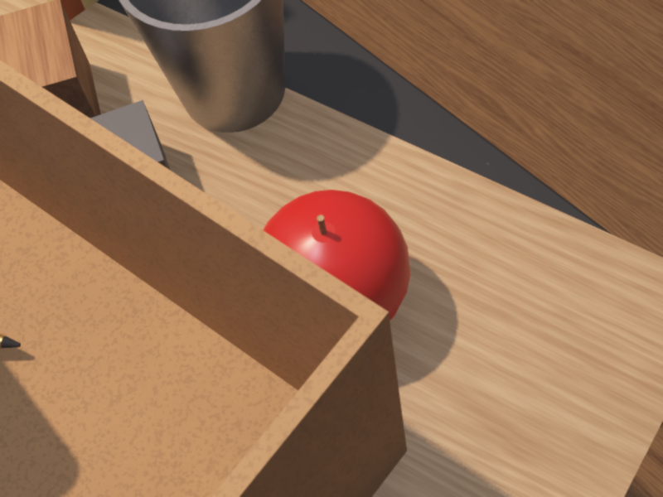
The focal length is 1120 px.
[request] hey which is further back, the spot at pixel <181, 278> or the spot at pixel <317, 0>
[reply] spot at pixel <317, 0>
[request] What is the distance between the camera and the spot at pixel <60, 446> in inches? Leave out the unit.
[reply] 17.0
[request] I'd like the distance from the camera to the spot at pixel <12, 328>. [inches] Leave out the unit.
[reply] 18.0
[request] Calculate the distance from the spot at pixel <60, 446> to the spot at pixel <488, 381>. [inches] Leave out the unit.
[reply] 6.5
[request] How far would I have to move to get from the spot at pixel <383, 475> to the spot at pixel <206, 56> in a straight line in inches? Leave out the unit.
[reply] 6.9
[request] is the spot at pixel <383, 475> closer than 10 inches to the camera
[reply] No.
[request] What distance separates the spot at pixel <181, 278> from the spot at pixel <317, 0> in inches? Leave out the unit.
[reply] 43.9
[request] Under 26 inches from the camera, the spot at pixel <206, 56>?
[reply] Yes.
